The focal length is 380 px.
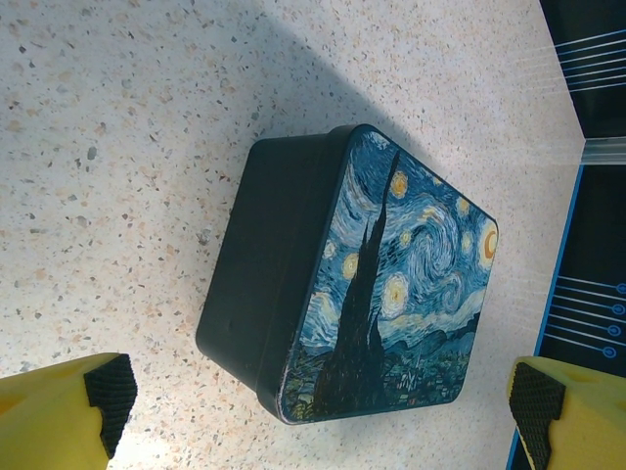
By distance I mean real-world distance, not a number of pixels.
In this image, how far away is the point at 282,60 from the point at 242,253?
11.3cm

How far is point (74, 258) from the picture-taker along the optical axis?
6.20 inches

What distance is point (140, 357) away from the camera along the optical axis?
181 millimetres

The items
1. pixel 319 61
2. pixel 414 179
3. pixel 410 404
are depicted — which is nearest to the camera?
pixel 414 179

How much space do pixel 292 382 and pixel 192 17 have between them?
0.560 feet

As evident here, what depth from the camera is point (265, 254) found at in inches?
6.84

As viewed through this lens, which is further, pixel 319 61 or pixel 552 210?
pixel 552 210

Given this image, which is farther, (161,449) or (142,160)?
(161,449)

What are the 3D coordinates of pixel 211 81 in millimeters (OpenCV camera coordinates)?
(-51, -76, 189)

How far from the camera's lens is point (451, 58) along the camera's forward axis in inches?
13.49

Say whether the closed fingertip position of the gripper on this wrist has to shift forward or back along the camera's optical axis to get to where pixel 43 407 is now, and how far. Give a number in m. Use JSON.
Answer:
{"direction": "back", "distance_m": 0.028}

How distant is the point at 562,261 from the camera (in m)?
0.733

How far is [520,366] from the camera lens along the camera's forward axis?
3.50 inches

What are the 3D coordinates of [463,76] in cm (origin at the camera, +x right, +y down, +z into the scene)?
(14.4, -15.1, 36.2)

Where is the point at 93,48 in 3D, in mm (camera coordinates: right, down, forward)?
(-89, -75, 153)

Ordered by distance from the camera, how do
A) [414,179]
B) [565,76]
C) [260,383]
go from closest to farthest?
[260,383] < [414,179] < [565,76]

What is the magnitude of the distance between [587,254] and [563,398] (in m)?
0.794

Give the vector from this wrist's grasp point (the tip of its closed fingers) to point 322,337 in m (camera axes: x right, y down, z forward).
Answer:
(0.003, 0.008, 0.064)

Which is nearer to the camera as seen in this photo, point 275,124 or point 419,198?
point 419,198

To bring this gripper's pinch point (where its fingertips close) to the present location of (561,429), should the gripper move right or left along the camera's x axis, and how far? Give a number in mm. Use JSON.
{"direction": "right", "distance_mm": 48}

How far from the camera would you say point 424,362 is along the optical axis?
22.0 cm

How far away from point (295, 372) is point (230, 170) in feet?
0.358

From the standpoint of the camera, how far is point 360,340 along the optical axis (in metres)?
0.176

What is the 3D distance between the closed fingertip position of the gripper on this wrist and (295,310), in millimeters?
57

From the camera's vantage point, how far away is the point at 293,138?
18.6cm

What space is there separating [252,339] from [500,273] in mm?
420
